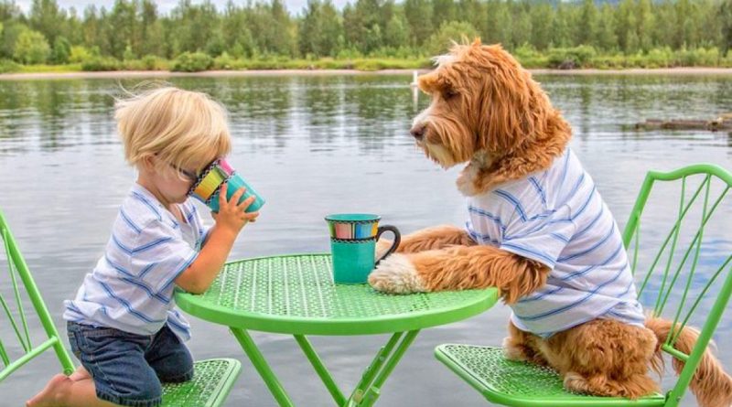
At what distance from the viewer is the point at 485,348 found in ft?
11.3

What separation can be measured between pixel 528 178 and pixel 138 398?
1357 millimetres

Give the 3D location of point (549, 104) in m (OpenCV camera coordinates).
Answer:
(0.59, -0.32, 2.90)

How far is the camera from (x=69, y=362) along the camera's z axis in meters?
3.10

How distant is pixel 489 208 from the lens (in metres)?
2.90

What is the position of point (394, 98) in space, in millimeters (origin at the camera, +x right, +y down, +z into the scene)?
(1178, -4302, 37156)

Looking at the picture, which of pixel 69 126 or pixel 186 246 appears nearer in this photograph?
pixel 186 246

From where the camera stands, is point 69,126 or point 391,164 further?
point 69,126

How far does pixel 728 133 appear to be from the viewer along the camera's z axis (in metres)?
20.6

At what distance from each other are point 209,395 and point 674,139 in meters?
18.4

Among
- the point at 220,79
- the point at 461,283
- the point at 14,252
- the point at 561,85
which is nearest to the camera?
the point at 461,283

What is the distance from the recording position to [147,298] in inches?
108

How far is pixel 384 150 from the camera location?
17.6m

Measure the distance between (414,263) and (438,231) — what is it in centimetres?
47

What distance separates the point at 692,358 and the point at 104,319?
70.6 inches

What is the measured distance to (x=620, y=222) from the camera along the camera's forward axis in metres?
9.21

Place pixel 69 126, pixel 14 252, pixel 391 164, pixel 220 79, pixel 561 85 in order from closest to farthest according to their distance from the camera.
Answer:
pixel 14 252, pixel 391 164, pixel 69 126, pixel 561 85, pixel 220 79

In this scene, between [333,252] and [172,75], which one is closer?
[333,252]

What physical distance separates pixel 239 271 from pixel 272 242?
5.25 meters

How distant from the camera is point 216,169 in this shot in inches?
105

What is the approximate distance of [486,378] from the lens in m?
3.01

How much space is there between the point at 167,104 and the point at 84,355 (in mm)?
814

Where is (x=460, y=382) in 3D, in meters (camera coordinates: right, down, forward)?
(0.51, 0.97, 4.94)
